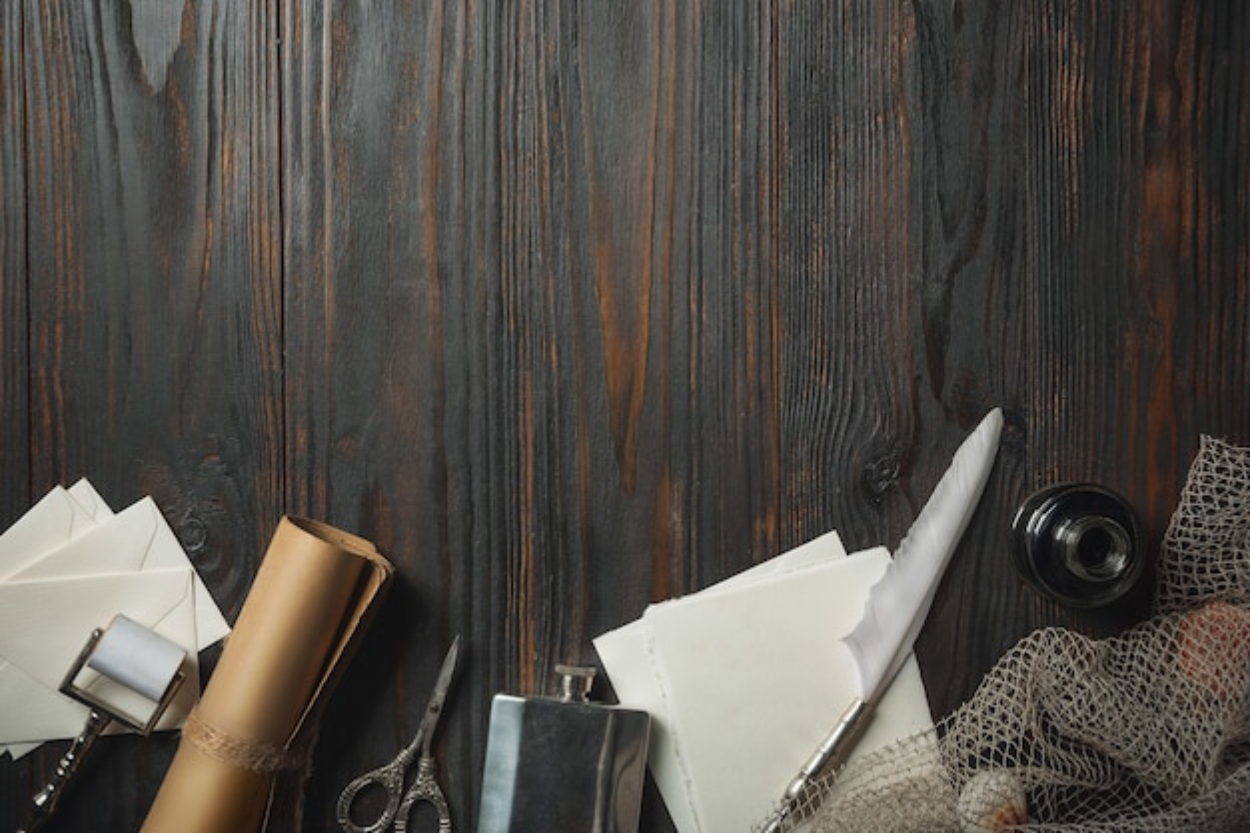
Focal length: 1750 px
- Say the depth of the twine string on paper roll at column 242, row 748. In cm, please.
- approximately 84.4 cm
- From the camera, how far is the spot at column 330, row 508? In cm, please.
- approximately 90.6 cm
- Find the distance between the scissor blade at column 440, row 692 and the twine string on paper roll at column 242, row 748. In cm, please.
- approximately 10.5 cm
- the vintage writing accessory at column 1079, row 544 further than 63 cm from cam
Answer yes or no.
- yes
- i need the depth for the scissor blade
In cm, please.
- approximately 89.5 cm
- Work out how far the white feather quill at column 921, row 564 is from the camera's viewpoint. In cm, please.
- approximately 91.7 cm
